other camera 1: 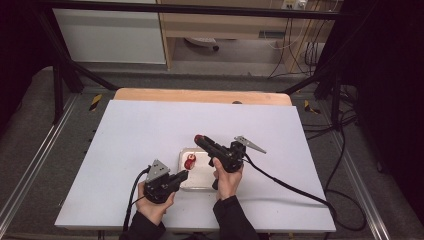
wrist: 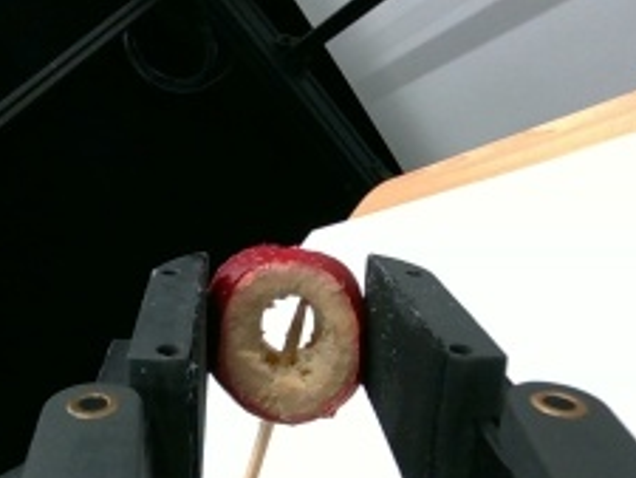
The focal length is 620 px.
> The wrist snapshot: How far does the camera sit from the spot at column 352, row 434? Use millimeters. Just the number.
328
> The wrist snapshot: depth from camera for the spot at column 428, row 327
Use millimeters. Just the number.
80
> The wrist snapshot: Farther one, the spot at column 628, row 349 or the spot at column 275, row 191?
spot at column 275, row 191
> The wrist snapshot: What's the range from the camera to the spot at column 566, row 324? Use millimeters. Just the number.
293
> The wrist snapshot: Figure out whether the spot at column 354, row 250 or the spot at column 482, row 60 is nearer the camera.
spot at column 354, row 250
